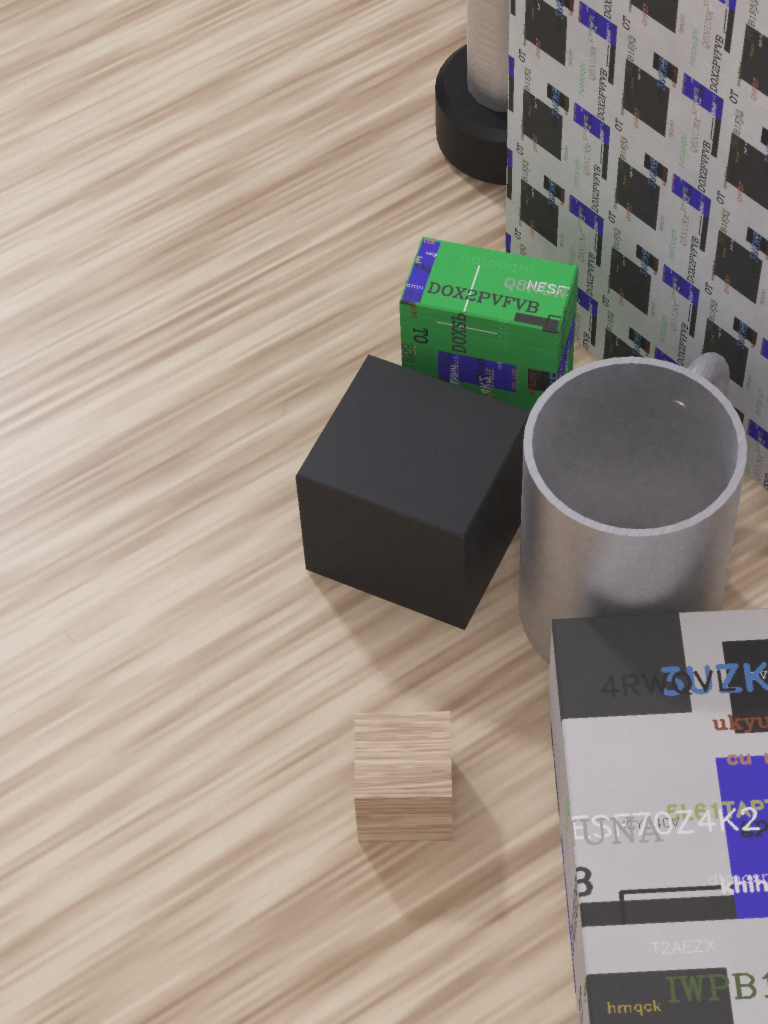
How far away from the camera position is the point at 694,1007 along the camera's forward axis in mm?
735

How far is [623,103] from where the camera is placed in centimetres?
83.3

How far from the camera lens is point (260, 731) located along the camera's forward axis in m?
0.865

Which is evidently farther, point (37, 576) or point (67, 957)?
point (37, 576)

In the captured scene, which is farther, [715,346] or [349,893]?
[715,346]

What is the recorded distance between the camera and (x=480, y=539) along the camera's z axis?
858 mm

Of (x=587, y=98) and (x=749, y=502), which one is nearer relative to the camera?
(x=587, y=98)

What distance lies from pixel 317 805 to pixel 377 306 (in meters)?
0.241

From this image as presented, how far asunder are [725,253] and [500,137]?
182 mm

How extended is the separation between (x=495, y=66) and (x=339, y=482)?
0.229 meters

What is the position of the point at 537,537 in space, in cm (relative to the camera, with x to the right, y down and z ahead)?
(5.5, 0.9, 81.9)

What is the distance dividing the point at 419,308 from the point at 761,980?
286mm

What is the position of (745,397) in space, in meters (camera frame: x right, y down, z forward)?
(0.142, -0.045, 0.890)

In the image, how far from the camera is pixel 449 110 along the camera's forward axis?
1001 mm

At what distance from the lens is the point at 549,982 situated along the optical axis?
804 millimetres

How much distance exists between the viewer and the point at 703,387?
32.23 inches

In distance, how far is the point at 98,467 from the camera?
938mm

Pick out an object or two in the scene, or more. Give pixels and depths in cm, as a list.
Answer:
- block [403, 776]: 81.3 cm
- box [413, 491]: 84.5 cm
